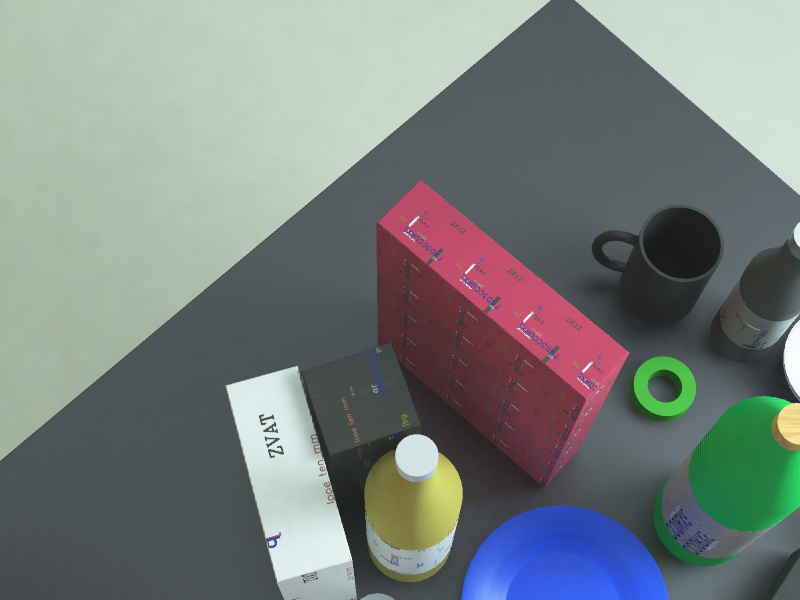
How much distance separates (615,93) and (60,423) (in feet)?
2.096

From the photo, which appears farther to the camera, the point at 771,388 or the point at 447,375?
the point at 771,388

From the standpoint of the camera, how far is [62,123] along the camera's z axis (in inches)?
90.78

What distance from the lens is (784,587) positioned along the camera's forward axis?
1.164m

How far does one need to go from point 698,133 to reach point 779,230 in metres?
0.128

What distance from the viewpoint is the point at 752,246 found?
133.5cm

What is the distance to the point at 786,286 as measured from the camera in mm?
1139

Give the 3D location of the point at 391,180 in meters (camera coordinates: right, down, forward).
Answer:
(-0.008, -0.119, 1.356)

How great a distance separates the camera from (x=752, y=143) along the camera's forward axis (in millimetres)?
2307

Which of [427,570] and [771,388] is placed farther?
[771,388]

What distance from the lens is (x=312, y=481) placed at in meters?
1.041

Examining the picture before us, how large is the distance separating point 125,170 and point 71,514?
1.132 metres

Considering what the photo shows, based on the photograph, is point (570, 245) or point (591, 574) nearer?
point (591, 574)

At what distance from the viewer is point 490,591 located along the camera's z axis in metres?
1.202

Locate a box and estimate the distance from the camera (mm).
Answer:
(359, 417), 1049 mm

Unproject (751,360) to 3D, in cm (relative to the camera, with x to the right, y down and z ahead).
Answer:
(33.1, 5.7, 128.5)

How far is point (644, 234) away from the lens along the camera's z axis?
1255mm

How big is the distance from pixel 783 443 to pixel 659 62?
151.0 centimetres
